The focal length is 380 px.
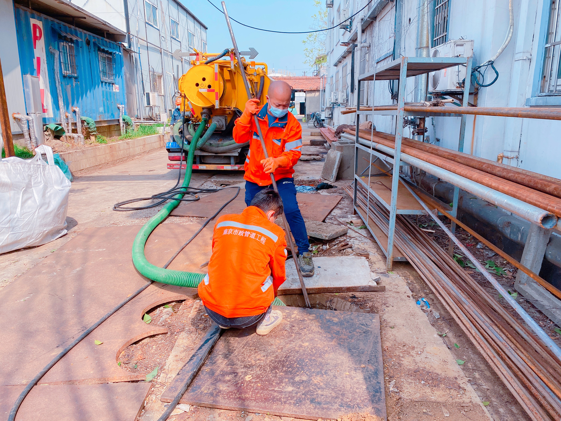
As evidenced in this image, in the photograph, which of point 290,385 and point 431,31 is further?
point 431,31

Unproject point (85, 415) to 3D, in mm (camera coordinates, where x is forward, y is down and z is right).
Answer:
(1998, 1069, -1018)

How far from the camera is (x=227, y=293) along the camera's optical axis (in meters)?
2.28

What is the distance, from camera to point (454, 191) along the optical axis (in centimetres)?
366

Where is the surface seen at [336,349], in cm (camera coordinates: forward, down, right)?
(238, 86, 35)

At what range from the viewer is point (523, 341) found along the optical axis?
7.31 ft

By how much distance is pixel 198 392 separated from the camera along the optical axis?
6.83 feet

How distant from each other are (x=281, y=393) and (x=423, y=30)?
200 inches

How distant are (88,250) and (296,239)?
242cm

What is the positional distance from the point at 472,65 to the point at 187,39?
23334mm

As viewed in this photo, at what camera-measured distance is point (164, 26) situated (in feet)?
64.7

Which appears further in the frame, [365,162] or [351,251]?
[365,162]

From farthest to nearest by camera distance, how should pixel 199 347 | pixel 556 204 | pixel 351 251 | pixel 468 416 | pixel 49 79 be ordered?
pixel 49 79
pixel 351 251
pixel 199 347
pixel 468 416
pixel 556 204

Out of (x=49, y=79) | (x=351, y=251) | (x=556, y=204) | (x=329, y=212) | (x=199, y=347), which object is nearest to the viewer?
(x=556, y=204)

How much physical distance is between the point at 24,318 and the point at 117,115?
40.4 feet

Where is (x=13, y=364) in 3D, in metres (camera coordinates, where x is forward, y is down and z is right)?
(2.43, 0.98, -1.70)

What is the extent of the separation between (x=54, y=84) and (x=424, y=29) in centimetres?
935

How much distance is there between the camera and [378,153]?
428 centimetres

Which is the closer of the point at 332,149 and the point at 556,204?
the point at 556,204

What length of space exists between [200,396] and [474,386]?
1523 millimetres

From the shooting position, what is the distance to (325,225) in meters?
4.58

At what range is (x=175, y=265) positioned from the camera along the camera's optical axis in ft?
12.6

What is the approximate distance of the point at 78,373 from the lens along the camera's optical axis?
2328 mm
